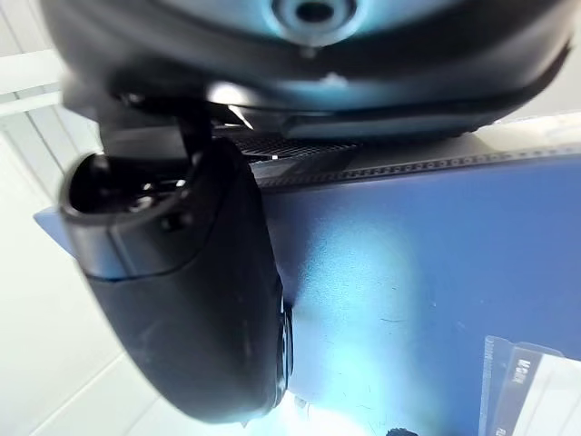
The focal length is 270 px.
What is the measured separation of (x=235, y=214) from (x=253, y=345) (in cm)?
3.5

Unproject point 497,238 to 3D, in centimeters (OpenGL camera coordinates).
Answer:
(4.8, -0.4, -6.5)

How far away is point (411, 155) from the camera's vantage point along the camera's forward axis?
65 millimetres

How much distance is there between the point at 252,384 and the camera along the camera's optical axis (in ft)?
0.242

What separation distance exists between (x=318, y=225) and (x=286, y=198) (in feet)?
0.039

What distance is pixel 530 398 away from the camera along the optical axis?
92 mm

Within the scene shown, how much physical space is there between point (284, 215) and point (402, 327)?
0.054 m

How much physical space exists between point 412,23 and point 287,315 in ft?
0.306

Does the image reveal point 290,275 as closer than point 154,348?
No

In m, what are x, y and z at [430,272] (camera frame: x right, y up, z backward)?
(0.037, -0.014, -0.075)

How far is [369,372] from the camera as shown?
0.113 metres

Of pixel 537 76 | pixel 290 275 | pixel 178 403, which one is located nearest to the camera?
pixel 537 76

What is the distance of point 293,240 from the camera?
0.084 meters

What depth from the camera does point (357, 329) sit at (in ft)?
0.325

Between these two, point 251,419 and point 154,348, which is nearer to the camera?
point 154,348

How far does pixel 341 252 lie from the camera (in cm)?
8.1

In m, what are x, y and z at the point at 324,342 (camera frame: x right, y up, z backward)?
(0.012, -0.048, -0.111)

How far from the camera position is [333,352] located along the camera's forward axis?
0.371 feet

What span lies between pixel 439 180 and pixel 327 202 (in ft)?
0.087

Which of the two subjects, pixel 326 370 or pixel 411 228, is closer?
pixel 411 228

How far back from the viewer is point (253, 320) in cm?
7.0

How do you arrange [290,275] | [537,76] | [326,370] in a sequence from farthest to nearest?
1. [326,370]
2. [290,275]
3. [537,76]

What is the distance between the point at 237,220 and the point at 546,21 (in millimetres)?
64
